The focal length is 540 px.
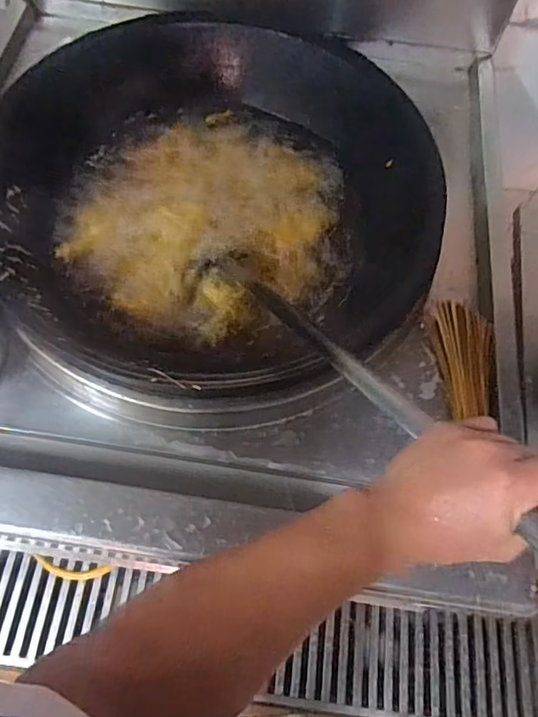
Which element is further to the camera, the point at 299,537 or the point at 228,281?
the point at 228,281

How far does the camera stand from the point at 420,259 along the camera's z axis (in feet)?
2.828

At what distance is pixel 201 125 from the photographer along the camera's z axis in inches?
43.36

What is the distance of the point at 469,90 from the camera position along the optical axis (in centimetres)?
114.5

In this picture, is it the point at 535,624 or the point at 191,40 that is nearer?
the point at 191,40

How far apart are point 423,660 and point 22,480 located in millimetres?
1240

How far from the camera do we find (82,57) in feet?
3.231

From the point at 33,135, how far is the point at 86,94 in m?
0.141

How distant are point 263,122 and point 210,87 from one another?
0.131 meters

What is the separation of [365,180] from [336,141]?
0.369 ft

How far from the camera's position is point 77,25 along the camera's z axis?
120.8 cm

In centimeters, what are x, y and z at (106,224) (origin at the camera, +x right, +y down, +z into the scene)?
(-29.7, -24.7, 97.9)

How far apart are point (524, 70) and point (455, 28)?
221 mm

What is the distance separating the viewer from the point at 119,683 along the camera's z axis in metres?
0.329

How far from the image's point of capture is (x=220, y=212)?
1006 millimetres

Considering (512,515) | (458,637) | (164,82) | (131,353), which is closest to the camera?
(512,515)

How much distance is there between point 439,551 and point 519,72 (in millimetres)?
1318

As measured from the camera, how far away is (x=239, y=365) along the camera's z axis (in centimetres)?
92.1

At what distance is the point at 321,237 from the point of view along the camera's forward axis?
1.018 meters

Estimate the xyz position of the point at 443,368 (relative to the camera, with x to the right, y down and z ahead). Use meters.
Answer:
(0.274, 0.015, 0.859)

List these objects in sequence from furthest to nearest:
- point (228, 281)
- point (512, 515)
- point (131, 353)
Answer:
point (228, 281)
point (131, 353)
point (512, 515)

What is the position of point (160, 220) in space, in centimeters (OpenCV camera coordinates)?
(-20.2, -25.7, 99.4)
